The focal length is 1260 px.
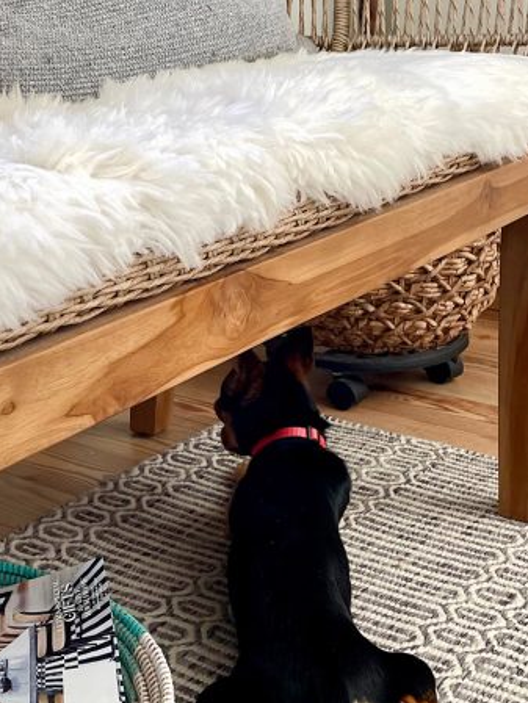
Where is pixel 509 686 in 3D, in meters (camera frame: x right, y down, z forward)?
(0.21, 0.28, 1.10)

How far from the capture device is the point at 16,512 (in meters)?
1.45

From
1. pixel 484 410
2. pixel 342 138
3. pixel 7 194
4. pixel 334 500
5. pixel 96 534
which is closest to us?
pixel 7 194

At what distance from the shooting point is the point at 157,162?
80 centimetres

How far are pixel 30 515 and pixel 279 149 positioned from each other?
0.71 meters

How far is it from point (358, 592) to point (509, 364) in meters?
0.31

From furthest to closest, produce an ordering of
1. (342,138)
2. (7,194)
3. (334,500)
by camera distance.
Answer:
(334,500), (342,138), (7,194)

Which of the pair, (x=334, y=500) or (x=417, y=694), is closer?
(x=417, y=694)

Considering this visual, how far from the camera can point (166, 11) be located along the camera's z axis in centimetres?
129

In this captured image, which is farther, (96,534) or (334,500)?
(96,534)

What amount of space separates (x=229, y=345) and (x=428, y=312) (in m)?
0.89

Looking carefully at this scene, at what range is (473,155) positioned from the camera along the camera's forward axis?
1.16 meters

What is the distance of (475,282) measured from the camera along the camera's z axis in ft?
5.77

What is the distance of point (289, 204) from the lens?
884 millimetres

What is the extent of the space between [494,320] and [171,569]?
104 cm

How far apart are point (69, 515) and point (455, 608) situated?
1.50ft

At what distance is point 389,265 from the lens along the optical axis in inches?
41.7

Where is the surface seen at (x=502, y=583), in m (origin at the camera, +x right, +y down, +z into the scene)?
(0.23, 0.23, 1.27)

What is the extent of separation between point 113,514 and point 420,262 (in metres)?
0.52

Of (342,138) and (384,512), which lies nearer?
(342,138)

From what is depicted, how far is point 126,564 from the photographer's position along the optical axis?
4.30ft

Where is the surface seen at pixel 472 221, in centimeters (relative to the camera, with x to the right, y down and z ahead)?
(19, -12, 117)

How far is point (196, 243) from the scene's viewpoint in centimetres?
79
